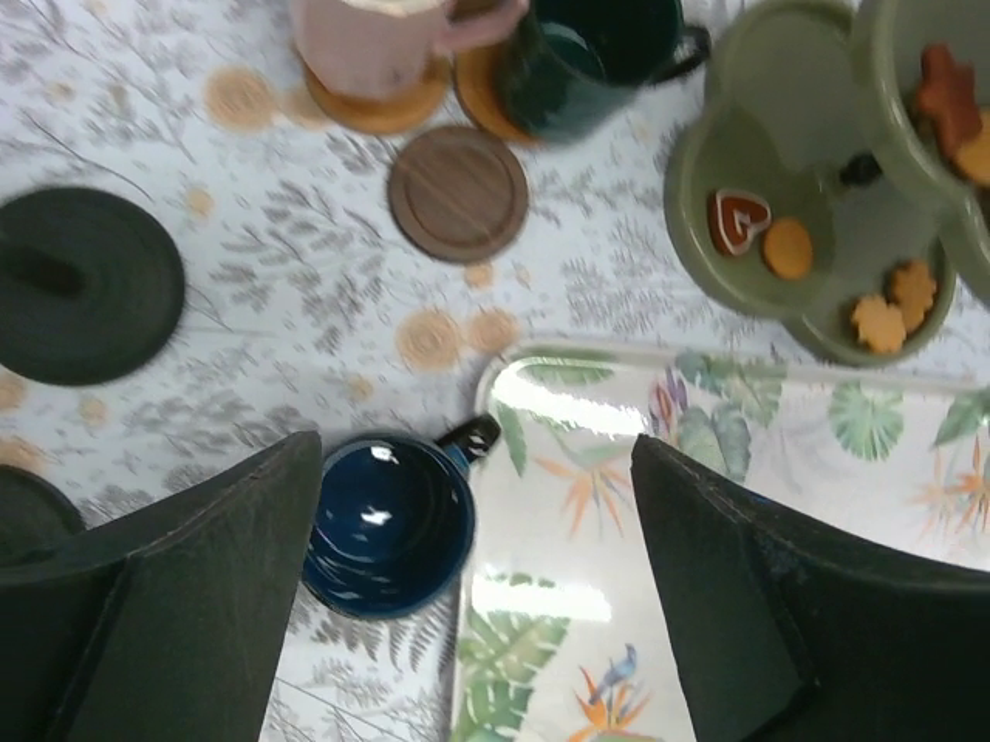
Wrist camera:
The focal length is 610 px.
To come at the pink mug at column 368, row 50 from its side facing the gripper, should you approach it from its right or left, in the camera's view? Right.
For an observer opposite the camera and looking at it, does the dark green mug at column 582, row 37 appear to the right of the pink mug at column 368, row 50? No.
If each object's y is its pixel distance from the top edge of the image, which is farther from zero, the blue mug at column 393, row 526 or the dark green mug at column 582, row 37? The blue mug.
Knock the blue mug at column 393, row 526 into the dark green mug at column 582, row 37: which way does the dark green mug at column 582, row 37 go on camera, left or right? Right.
